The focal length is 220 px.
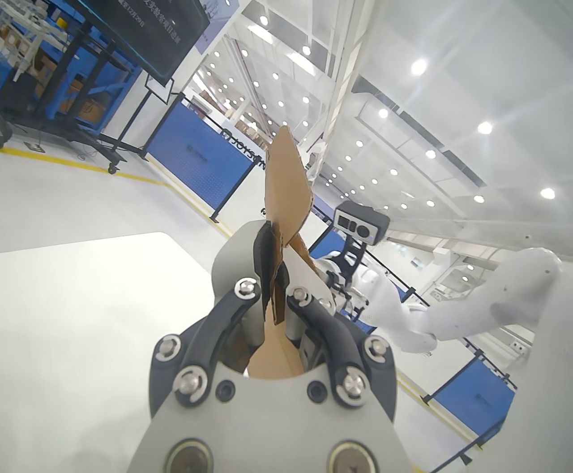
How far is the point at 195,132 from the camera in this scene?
10.154 ft

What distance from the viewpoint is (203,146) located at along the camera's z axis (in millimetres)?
3102

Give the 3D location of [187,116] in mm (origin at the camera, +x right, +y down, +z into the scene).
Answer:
(-1274, -1815, 3083)

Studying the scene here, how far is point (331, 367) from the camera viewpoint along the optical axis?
0.06m

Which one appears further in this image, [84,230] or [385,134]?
[385,134]

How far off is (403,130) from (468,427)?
5.16 m

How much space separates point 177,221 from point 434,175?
17.102ft

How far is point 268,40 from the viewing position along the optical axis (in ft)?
13.45

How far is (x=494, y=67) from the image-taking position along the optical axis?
7.394ft

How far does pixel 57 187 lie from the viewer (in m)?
1.42

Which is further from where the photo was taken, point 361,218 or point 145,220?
point 145,220

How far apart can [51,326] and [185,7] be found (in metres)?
2.57

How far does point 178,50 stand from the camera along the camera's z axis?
76.68 inches

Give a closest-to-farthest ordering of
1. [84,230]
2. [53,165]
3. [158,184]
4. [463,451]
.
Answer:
[84,230], [53,165], [463,451], [158,184]

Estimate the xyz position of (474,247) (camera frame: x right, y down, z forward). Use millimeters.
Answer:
(4800, 171, 4894)

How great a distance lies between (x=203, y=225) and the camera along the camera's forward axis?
2825 mm

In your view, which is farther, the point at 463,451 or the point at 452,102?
the point at 452,102

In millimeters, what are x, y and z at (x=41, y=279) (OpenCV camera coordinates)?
(-366, 61, 312)

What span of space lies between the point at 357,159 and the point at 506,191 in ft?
11.11

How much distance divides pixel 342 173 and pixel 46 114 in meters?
6.37

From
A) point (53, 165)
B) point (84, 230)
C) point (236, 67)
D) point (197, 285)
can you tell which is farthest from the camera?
point (236, 67)

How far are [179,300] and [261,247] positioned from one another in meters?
0.48

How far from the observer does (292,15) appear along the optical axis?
3.44 m
